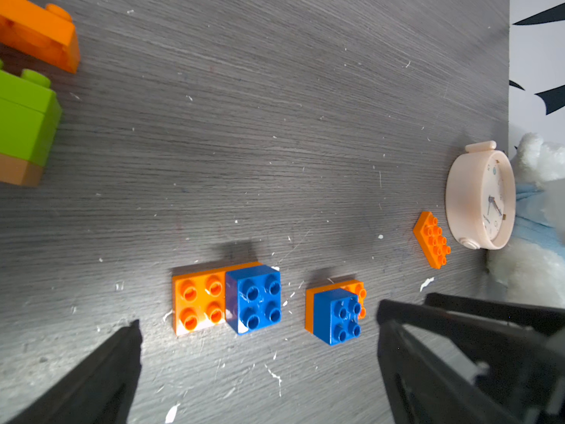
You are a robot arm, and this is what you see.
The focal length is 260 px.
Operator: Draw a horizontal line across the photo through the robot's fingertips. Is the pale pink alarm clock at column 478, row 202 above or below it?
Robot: The pale pink alarm clock at column 478, row 202 appears above the robot's fingertips in the photo.
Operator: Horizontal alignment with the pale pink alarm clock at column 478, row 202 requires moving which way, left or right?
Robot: Should be right.
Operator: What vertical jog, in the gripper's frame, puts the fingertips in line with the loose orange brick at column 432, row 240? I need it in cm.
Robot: It's 9.2 centimeters down.
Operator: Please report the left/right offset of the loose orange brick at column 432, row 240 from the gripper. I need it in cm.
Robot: 21.0 centimeters right or so.
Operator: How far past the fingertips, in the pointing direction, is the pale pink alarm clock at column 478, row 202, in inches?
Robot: About 8.4 inches along the axis.
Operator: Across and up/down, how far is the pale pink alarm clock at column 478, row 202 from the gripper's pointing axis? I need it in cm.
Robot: It's 27.3 centimeters right and 5.9 centimeters down.
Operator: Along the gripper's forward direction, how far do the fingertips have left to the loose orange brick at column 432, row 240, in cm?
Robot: Something like 18.7 centimeters.
